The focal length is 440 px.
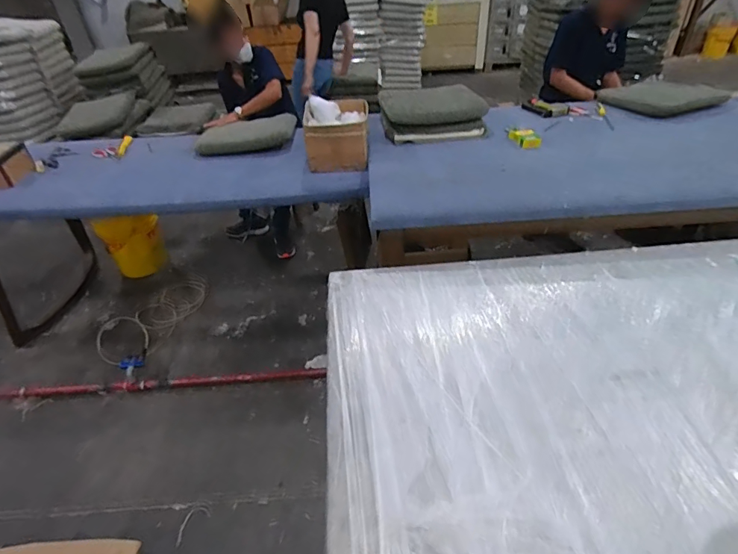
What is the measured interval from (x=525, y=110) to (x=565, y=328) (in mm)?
1311

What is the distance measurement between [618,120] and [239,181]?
1678mm

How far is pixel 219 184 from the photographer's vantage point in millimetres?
1908

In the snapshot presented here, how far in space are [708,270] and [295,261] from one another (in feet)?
6.35

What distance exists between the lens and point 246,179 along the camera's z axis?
184.8cm

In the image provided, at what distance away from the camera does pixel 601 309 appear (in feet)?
3.96

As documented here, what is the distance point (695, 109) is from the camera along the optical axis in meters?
1.94

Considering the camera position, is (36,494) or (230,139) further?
(230,139)

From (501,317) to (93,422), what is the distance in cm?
164.6

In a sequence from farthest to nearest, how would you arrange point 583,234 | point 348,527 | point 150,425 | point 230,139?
point 583,234 → point 230,139 → point 150,425 → point 348,527

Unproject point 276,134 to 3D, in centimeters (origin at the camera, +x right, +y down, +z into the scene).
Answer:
(-42.0, -64.8, 198.7)

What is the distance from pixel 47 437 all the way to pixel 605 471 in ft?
6.38

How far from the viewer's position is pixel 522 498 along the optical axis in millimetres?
793

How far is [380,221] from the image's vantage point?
149.2 cm

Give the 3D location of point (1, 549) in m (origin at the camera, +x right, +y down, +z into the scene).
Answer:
(-1.080, 0.802, 1.289)

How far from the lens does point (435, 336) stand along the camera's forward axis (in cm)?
117.2

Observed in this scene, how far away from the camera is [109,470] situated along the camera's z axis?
158.7 cm

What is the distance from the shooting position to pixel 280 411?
1749 mm

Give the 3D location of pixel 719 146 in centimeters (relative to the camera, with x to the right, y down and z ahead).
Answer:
(132.7, -49.3, 166.2)

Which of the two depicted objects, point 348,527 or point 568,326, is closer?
point 348,527

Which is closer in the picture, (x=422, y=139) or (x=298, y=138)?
(x=422, y=139)

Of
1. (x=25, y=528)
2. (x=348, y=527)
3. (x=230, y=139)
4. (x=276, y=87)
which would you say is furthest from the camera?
(x=276, y=87)

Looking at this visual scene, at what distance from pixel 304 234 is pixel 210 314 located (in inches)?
30.86
